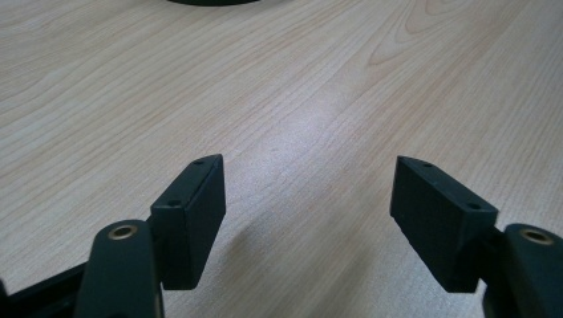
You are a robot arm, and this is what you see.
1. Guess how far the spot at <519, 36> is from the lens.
18.8 centimeters
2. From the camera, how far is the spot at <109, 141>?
13.8 centimeters
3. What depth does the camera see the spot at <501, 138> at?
14.3 centimeters
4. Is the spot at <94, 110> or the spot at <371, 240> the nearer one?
the spot at <371, 240>
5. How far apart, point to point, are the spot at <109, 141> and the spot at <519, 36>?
25.6 centimeters
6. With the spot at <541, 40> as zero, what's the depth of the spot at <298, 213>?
-6.6 centimeters
